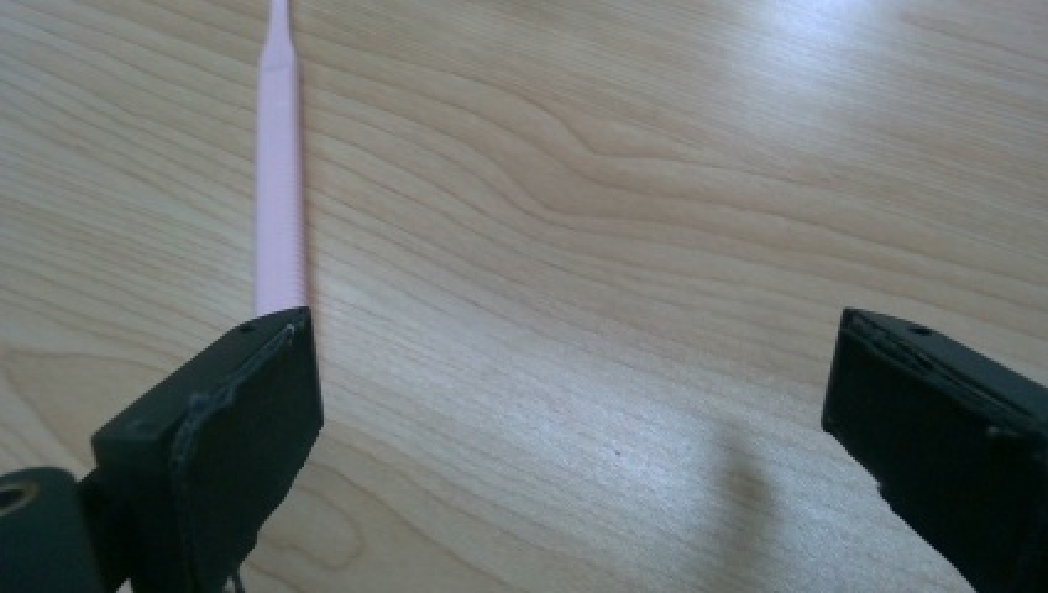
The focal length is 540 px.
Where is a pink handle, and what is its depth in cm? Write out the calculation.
Pixel: (280, 186)
Opposite edges: (255, 158), (302, 158)
Size in the image = 302 - 255 = 47 px
Physical size ≈ 1.3 cm
Distance from the camera = focal length · physical size / size in the image = 540 · 1.3 / 47 = 14.9 cm
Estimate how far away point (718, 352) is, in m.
0.13
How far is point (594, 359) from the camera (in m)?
0.13
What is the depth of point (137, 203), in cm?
15.2
